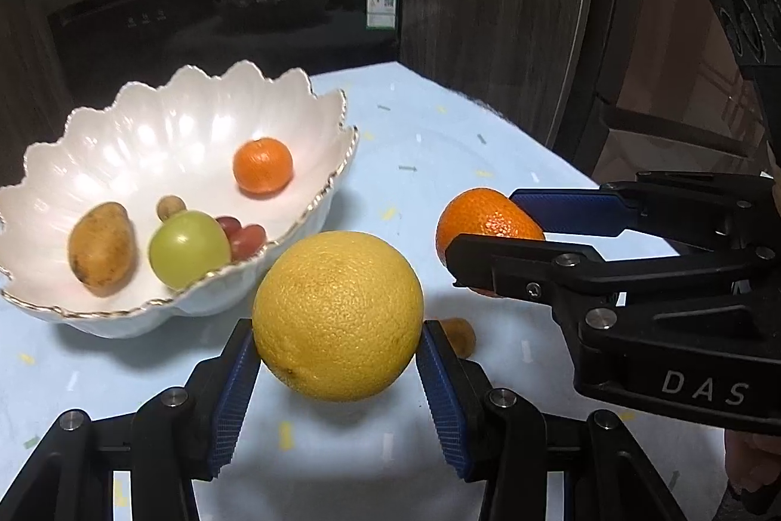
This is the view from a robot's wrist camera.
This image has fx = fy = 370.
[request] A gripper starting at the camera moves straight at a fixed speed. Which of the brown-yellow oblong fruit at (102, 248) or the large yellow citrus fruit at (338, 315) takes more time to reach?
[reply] The brown-yellow oblong fruit.
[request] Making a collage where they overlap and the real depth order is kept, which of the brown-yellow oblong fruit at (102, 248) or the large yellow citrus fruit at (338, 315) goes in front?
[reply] The large yellow citrus fruit.
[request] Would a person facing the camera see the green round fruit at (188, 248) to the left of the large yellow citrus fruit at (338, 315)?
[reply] No.
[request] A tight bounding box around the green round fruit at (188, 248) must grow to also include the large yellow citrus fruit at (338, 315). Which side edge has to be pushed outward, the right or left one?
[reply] Right.
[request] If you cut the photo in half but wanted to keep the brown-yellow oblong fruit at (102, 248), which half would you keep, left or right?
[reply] Left.
